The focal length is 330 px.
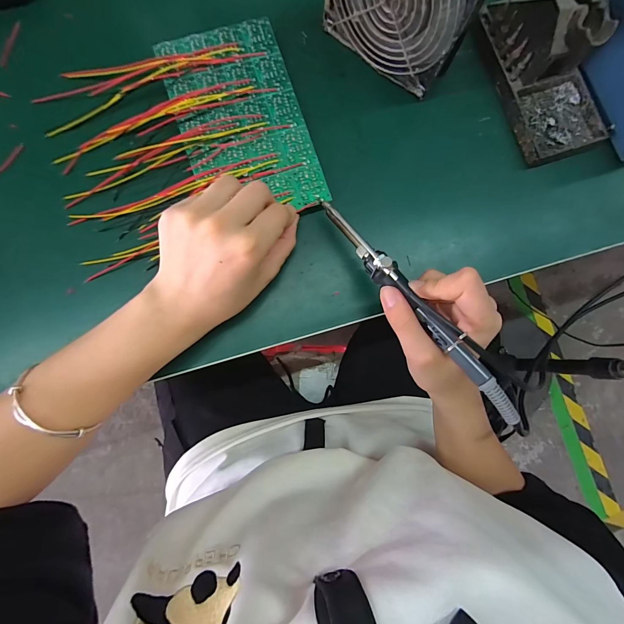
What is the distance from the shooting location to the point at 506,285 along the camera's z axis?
3.341 ft

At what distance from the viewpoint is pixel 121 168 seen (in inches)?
10.71

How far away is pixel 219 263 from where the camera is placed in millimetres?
205

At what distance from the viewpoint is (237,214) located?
205 millimetres

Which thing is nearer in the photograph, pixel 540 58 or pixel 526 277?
pixel 540 58

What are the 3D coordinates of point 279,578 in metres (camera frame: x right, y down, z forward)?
(-0.019, 0.158, 0.203)

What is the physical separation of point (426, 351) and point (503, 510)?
0.146 meters

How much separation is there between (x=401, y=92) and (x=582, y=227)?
213 mm

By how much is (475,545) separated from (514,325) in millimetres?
1038

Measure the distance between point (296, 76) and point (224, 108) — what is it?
74 mm

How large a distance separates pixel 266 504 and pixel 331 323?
0.164 meters

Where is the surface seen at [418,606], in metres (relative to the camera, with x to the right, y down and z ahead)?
(0.054, 0.148, 0.170)

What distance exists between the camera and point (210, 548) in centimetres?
24.2

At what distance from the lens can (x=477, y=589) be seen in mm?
173

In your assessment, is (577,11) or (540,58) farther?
(540,58)

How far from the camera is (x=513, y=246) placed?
0.298m

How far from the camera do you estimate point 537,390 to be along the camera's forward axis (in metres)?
0.971

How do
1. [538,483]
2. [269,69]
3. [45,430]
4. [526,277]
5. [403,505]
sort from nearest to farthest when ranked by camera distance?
1. [45,430]
2. [403,505]
3. [269,69]
4. [538,483]
5. [526,277]

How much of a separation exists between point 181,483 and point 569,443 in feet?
3.843

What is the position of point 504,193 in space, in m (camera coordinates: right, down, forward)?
(0.184, -0.114, 0.302)

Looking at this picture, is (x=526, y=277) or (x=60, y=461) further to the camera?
(x=526, y=277)

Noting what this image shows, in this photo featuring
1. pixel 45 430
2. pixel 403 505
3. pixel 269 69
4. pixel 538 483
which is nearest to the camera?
pixel 45 430

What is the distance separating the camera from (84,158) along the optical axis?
27.3cm
